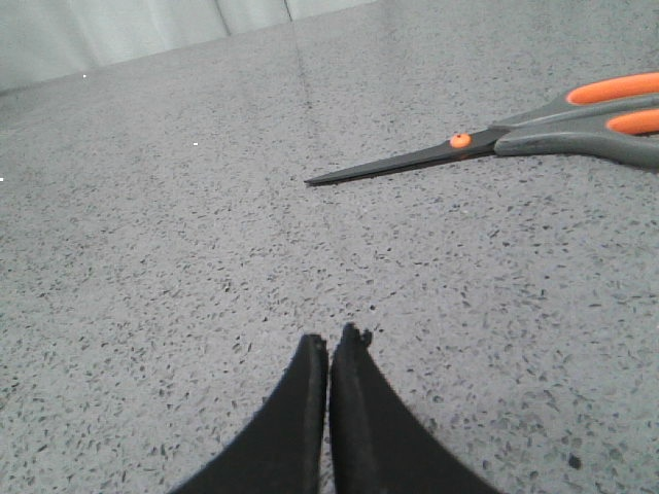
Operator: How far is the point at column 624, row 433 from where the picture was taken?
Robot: 12.9 cm
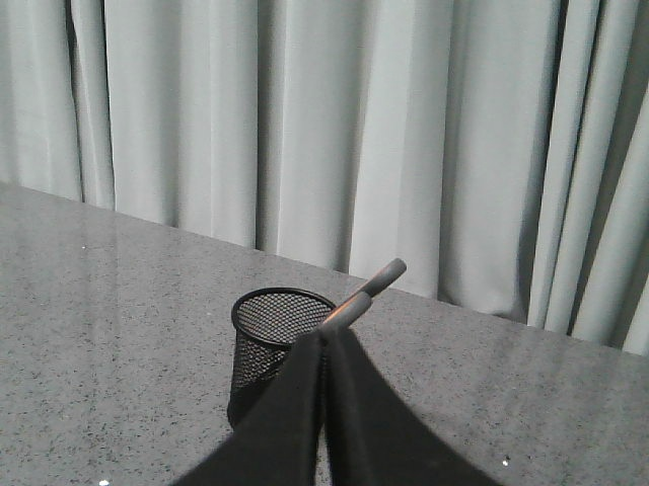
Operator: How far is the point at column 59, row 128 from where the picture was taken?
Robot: 82.6 cm
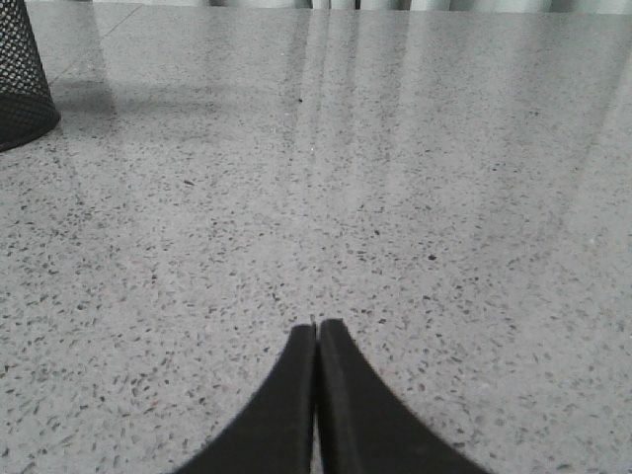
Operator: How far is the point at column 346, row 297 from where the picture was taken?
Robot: 18.5 cm
